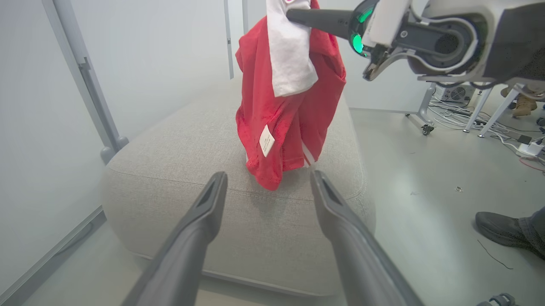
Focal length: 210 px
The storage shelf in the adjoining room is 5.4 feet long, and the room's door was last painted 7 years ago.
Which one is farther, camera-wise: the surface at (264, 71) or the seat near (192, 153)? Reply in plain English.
The seat near (192, 153), I'd say.
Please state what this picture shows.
The picture shows a robotic arm holding up a red and white fabric item above a pale, rounded, upholstered piece of furniture.
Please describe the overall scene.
Two dark gripper fingers extend from the bottom of the view towards a pale, rounded, upholstered piece of furniture, above which another robotic arm holds red and white fabric. The surroundings include white panels and a smooth, light floor. Cables lie in the background on the right, and part of a person's foot in a dark shoe is visible at the right edge.
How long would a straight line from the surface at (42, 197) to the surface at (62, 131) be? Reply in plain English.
That's roughly 0.182 m.
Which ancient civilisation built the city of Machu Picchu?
The Inca civilisation
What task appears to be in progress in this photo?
A robot arm appears to be handling a red and white piece of fabric.
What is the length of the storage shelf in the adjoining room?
The storage shelf is 5.4 feet long.
